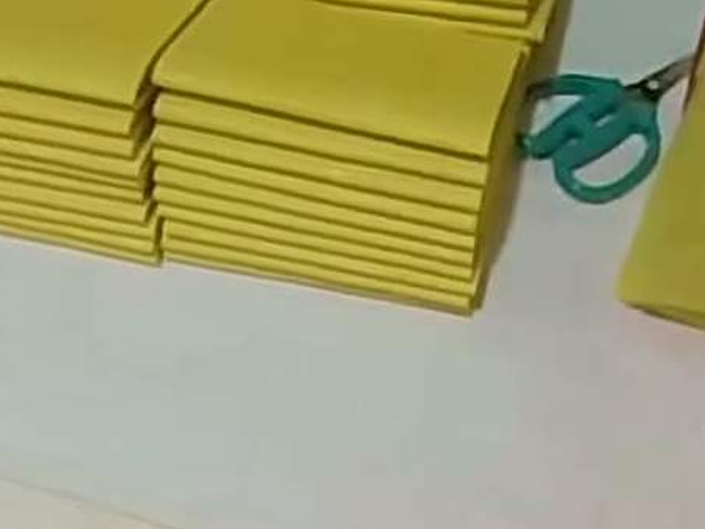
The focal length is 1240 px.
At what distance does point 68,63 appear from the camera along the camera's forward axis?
66.2cm

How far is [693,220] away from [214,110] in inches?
9.34

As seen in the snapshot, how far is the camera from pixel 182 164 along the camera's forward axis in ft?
1.96

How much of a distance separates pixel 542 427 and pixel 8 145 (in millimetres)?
309

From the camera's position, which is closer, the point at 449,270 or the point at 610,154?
the point at 449,270

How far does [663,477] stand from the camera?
575mm

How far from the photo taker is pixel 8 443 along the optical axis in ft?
1.96

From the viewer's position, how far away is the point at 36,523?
0.60m

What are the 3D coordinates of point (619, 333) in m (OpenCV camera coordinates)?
(0.131, 0.034, 0.614)

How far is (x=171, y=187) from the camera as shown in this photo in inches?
23.95

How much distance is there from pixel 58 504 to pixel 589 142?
33.7cm

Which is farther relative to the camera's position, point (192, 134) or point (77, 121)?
point (77, 121)

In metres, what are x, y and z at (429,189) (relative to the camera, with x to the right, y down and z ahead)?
(0.035, -0.034, 0.569)

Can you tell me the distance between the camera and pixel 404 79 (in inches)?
25.47

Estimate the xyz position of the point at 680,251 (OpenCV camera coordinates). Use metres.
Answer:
(0.160, -0.006, 0.613)

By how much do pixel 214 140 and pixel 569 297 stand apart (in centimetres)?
19.4

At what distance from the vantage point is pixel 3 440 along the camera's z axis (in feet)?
1.96

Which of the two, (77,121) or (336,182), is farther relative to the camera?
(77,121)

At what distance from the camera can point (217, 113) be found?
582 mm

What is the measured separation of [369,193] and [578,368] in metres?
0.13

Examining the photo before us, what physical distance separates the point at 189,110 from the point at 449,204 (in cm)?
13.0
